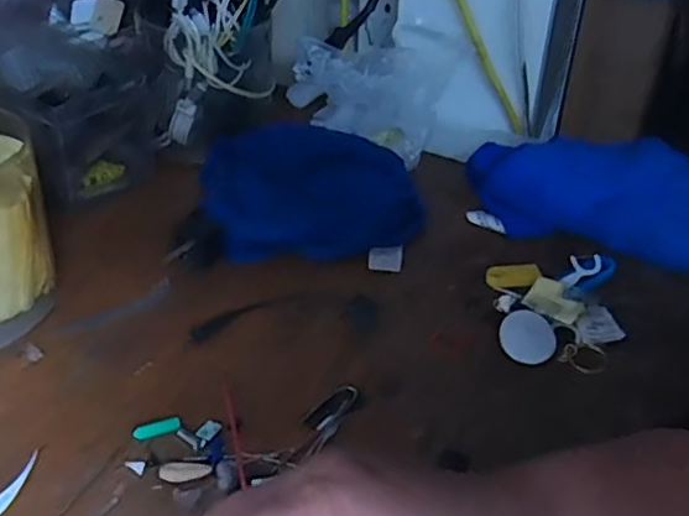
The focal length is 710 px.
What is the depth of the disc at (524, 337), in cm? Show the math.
Endpoints: (498, 338), (557, 338)
Real size: about 3.9 cm
Apparent size = 557 - 498 = 59 px
Distance from the camera = focal length * real size / apparent size = 710 * 3.9 / 59 = 46.9 cm
